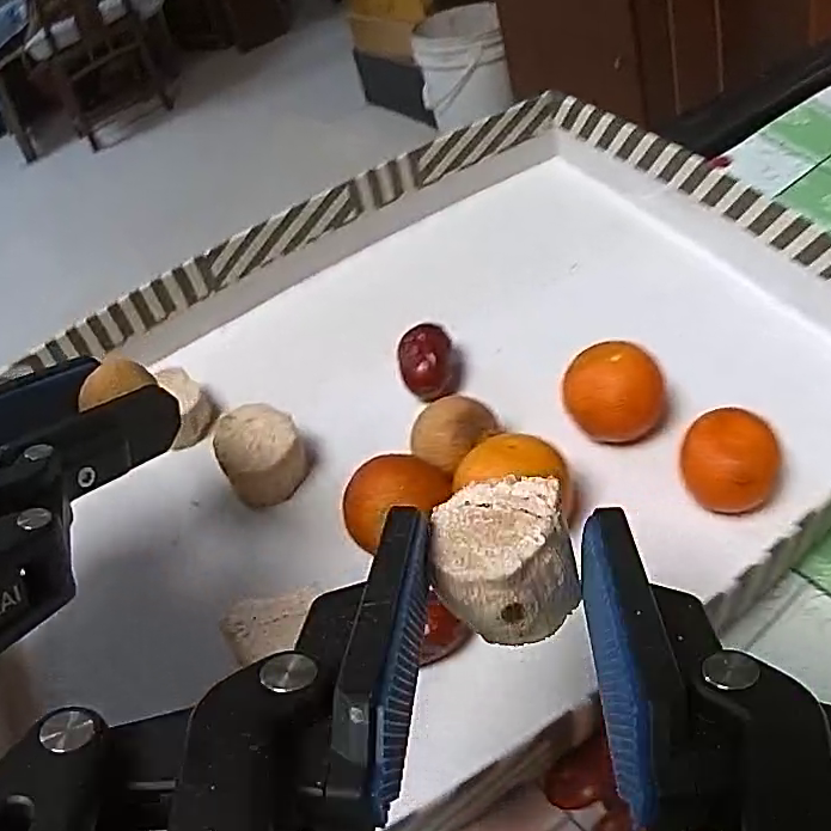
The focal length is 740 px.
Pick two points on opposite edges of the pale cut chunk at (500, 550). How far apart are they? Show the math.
Actual size ~ 2.9 cm
Endpoints: (487, 479), (519, 646)
Size in the image = sqrt((519 - 487)**2 + (646 - 479)**2) = 170 px
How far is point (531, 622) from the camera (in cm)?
11.4
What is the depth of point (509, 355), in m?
0.267
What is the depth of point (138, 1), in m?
2.634
